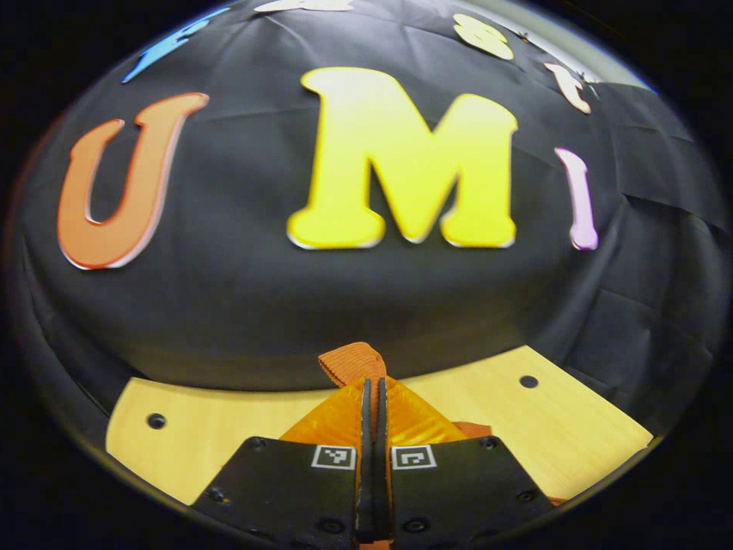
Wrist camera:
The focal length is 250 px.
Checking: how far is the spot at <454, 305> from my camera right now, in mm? Around 382 mm.
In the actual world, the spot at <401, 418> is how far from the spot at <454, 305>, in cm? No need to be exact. Around 32 cm.
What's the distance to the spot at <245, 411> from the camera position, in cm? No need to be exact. Around 36 cm.
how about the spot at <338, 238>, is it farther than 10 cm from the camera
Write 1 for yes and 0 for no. 1
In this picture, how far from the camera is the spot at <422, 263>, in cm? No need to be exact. Around 34 cm.
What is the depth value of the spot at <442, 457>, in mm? Around 53 mm.
